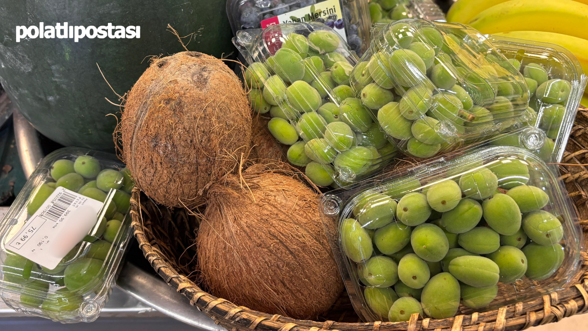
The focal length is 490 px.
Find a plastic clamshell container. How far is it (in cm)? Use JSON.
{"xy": [453, 229], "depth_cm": 29.7}
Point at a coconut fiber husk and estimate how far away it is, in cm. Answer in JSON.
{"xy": [184, 127], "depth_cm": 32.6}
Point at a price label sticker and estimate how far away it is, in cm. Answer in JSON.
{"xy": [56, 228], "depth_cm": 36.8}
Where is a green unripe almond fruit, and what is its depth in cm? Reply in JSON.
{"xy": [475, 271], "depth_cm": 28.6}
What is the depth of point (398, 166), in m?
0.366
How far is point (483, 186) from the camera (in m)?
0.301
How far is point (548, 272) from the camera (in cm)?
30.5
